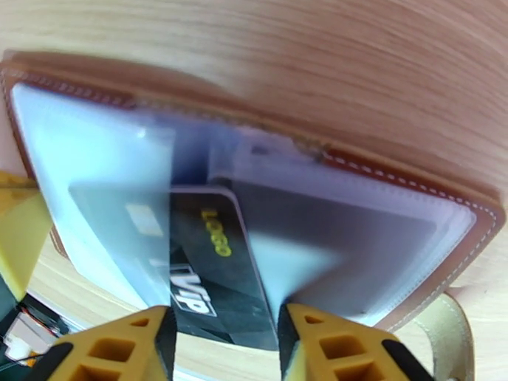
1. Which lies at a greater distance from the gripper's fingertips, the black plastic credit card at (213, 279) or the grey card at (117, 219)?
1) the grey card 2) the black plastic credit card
1
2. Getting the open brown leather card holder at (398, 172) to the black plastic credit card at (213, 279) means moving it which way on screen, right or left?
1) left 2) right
1
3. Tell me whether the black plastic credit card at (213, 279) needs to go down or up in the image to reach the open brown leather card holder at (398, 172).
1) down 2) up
2
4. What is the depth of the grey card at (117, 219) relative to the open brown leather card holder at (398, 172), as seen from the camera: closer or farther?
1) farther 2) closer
1
